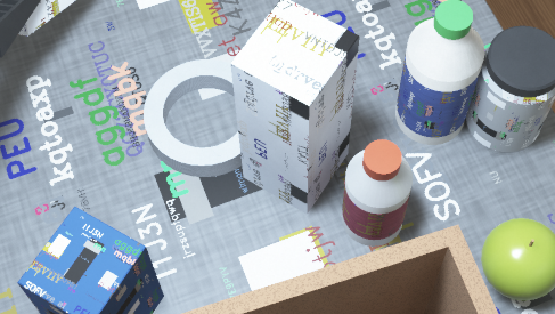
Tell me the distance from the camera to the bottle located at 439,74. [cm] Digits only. 79.0
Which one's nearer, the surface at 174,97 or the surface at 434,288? surface at 434,288
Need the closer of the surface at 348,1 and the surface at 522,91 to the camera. surface at 522,91
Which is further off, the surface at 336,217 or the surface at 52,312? surface at 336,217
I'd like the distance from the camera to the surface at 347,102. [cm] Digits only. 78.5
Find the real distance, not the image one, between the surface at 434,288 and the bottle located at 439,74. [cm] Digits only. 17.5
